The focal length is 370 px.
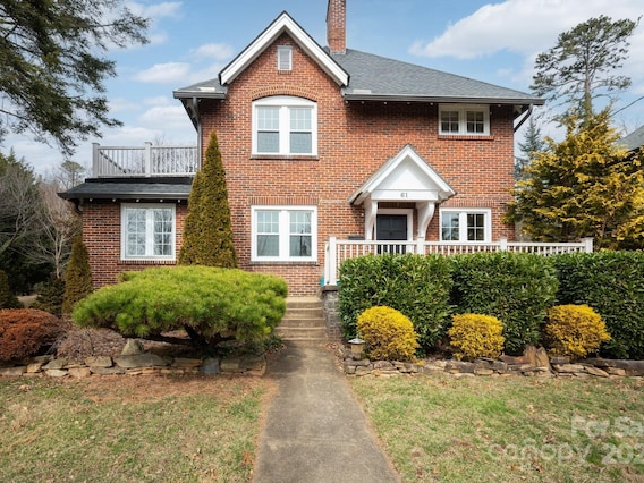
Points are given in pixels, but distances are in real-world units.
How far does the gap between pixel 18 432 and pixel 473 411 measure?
5.39 metres

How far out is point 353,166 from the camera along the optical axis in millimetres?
11100

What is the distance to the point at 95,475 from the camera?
3.35 metres

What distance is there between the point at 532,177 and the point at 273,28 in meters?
8.66

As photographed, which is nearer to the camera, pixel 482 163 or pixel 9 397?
pixel 9 397

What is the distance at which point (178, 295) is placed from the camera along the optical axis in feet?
16.4

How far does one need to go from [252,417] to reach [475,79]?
12.6 m

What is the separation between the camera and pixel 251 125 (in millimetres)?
10966

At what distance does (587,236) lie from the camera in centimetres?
933

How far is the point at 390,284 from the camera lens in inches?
266

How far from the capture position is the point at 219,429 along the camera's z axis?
4.23 m

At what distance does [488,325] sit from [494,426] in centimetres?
225

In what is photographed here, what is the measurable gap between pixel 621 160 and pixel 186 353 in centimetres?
1139

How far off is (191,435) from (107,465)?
815 millimetres

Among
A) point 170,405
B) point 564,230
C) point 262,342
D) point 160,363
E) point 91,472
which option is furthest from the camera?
point 564,230

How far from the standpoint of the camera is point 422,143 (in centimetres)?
1123

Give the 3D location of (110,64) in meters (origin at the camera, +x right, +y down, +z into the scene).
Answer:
(-7.03, -5.91, 12.31)

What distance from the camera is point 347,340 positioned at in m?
7.21

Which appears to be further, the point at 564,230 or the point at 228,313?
the point at 564,230

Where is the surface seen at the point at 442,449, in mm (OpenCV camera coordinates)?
(1265, 2174, 3832)

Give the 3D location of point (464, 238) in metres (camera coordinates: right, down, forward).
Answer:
(4.35, -0.09, 11.17)

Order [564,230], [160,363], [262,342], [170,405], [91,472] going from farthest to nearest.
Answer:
[564,230] > [262,342] > [160,363] > [170,405] > [91,472]
